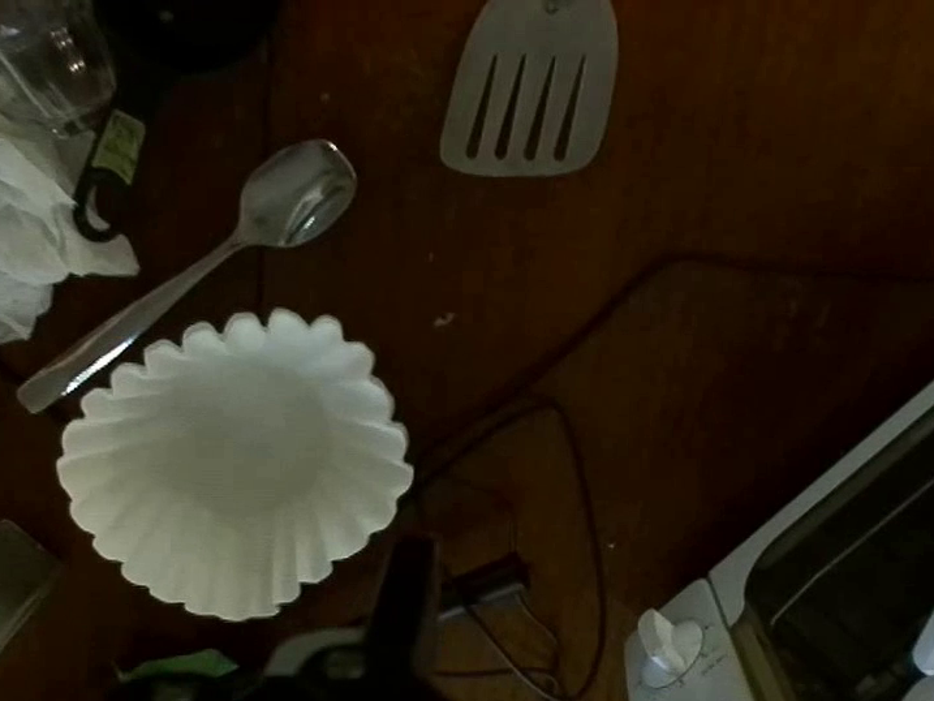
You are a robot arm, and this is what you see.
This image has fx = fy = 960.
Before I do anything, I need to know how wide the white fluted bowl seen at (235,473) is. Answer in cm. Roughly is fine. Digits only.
15
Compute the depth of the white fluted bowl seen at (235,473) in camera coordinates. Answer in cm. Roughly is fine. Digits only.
49
